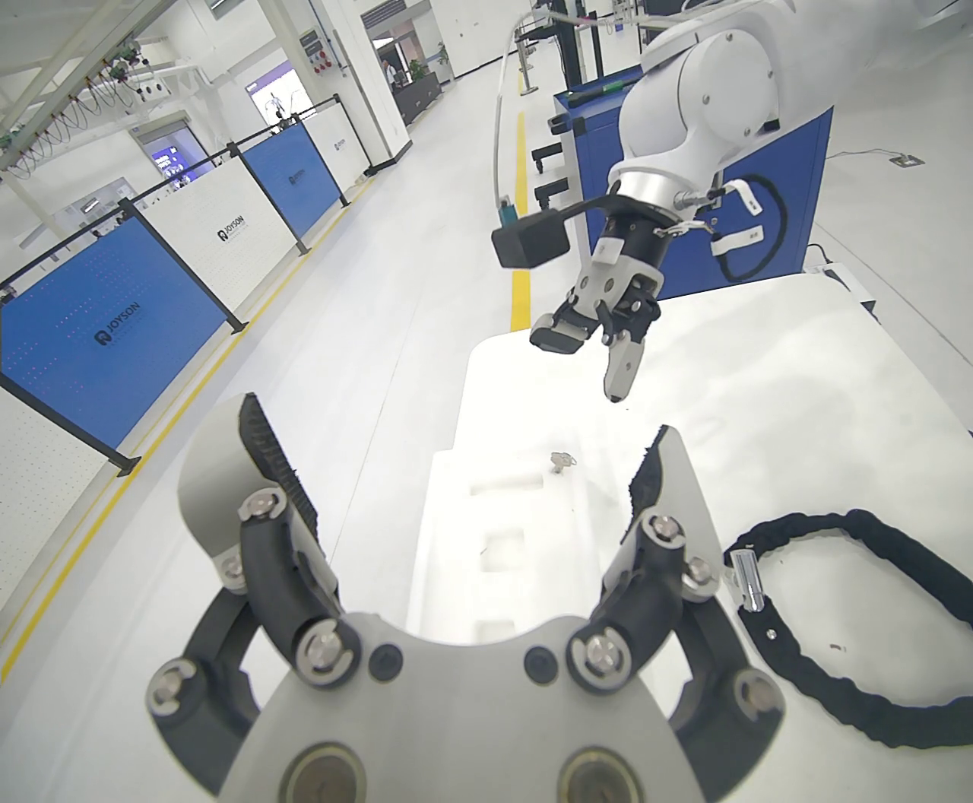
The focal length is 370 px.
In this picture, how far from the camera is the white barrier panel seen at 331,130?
Approx. 4.638 meters
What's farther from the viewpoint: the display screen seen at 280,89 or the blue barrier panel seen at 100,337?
The display screen
